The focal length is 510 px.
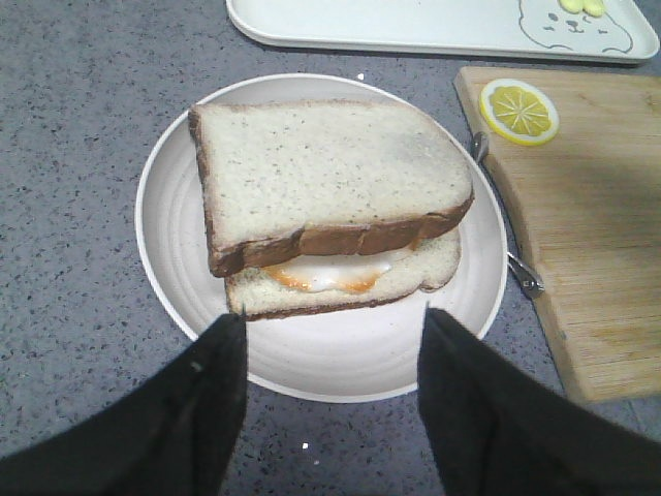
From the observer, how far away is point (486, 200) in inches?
11.70

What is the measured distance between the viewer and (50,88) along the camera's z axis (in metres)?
0.304

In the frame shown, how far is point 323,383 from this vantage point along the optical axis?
0.775 feet

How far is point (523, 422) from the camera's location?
0.073 meters

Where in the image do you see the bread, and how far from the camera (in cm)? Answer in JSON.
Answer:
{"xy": [325, 172], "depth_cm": 25.2}

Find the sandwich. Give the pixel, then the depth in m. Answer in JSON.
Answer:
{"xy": [331, 207], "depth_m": 0.236}

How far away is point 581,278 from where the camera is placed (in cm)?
29.6

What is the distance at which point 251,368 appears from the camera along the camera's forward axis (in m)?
0.230

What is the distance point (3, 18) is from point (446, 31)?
12.36 inches

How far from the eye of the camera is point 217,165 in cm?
24.5

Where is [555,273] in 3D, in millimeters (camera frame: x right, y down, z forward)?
(129, 28, 295)

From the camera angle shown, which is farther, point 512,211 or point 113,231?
point 512,211

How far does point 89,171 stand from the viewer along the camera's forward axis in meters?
0.282

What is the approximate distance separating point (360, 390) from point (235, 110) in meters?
0.160

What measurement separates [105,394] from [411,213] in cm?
16.1

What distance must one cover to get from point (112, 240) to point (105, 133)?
7.1 centimetres

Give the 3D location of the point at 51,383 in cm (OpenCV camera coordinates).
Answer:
(-12.3, 7.0, 22.5)

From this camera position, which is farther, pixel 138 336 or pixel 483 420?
pixel 138 336

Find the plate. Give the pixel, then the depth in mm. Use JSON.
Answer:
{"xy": [165, 239], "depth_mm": 258}

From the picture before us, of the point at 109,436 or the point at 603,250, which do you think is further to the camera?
the point at 603,250

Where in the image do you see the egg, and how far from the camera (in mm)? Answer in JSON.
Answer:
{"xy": [325, 278], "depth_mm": 255}
